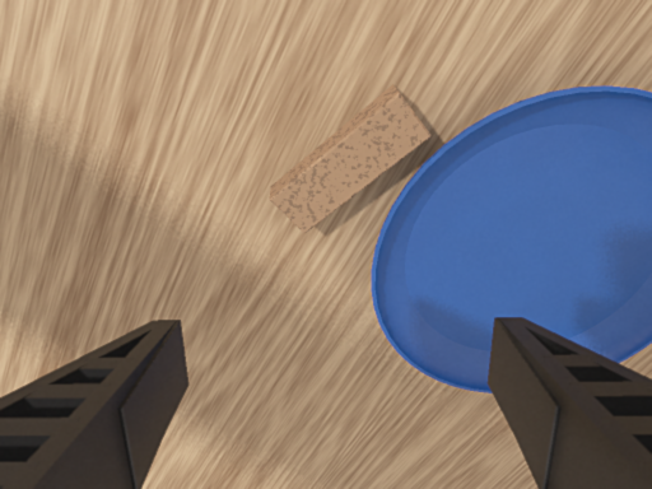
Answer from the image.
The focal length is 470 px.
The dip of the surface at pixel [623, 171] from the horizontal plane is 0°.
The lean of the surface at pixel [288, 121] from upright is 90°.
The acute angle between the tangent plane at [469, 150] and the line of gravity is 66°.
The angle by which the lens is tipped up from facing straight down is 31°.
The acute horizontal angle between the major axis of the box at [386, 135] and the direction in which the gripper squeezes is 39°.
